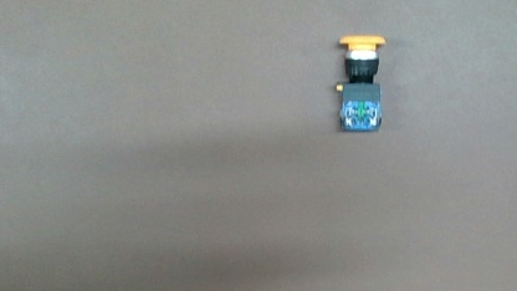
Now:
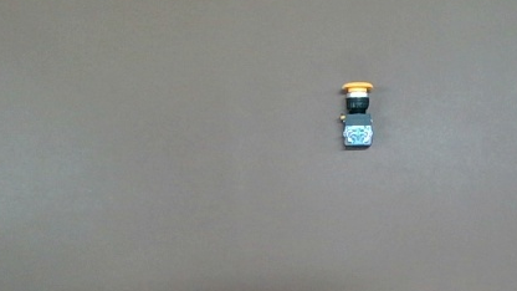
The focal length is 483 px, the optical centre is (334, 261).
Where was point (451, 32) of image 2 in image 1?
out of view
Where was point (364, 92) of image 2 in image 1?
[372, 51]
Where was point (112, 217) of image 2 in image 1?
[26, 214]
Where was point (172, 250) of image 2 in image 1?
[110, 260]
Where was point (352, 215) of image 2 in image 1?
[349, 222]
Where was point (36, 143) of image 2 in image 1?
out of view
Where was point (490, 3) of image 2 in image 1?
out of view
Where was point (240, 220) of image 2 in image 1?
[198, 224]
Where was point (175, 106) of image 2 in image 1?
[98, 61]
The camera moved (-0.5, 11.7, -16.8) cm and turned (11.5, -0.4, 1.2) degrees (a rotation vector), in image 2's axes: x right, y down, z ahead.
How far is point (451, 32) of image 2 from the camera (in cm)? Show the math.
Match in image 1: out of view, so can't triangulate
Depth by eye ≈ 60.5 cm
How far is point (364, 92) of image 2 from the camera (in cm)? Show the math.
Match in image 1: (372, 51)
Lens distortion: small
Corrected for the turn = (372, 51) rotated by (-11.5, 0.4, -1.2) degrees = (370, 158)
Disparity in y = 158 - 92 = 66 px
Pixels from centre = 158 - 261 = -103 px
Depth = (focal length · move down - pixels from centre · move ahead) / disparity = (483 · 11.7 - (-103) · (-16.8)) / 66 = (5651.1 - 1730.4) / 66 = 3920.7 / 66 = 59.4 cm
